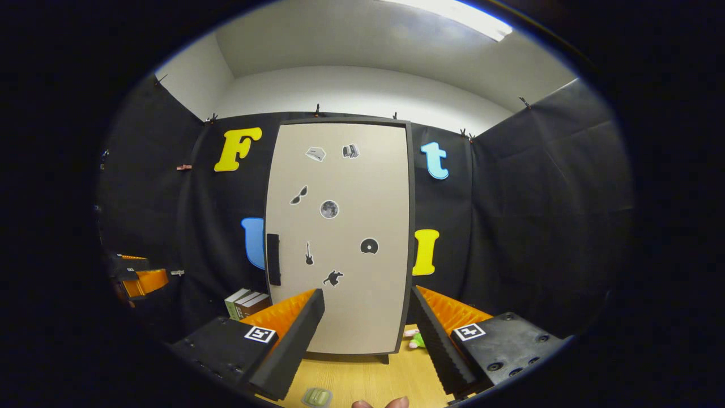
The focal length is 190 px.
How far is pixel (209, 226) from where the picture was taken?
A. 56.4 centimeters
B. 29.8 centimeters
A
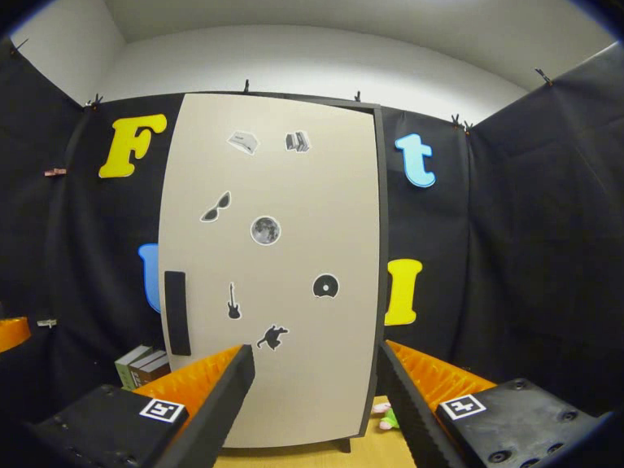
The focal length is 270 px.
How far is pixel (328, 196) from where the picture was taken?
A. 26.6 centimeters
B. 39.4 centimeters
B
